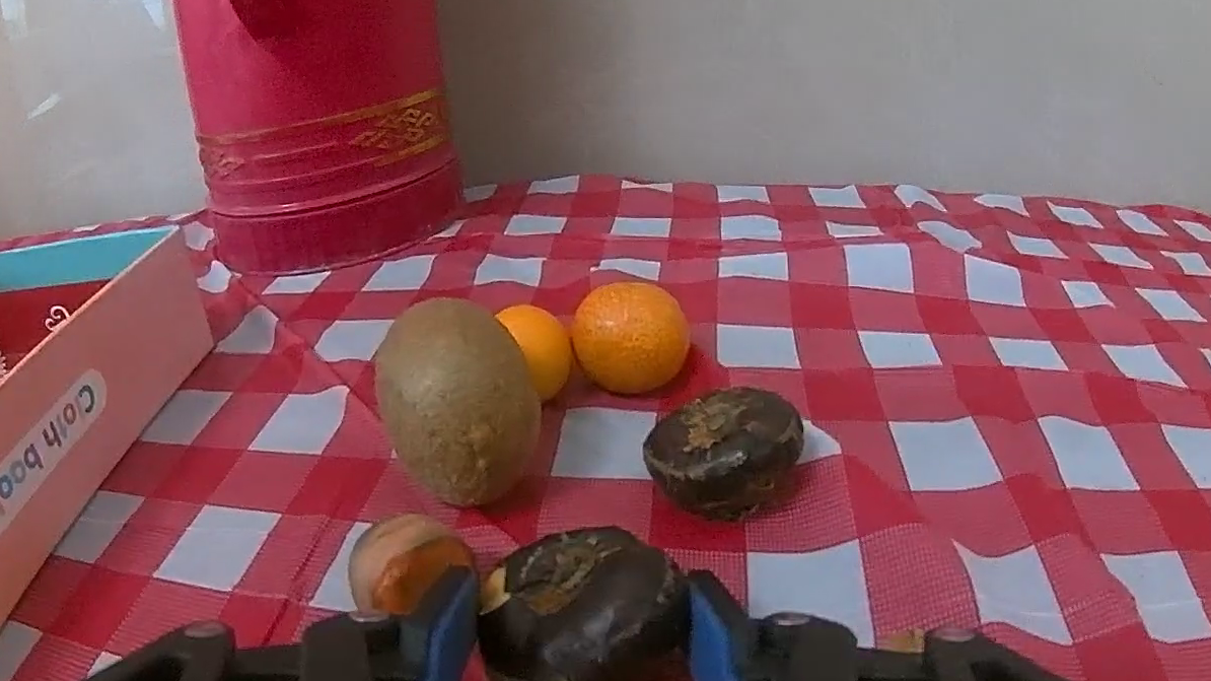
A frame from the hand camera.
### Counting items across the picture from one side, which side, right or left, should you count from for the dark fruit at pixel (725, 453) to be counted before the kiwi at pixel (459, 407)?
right

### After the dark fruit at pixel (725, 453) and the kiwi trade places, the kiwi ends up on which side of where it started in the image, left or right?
right

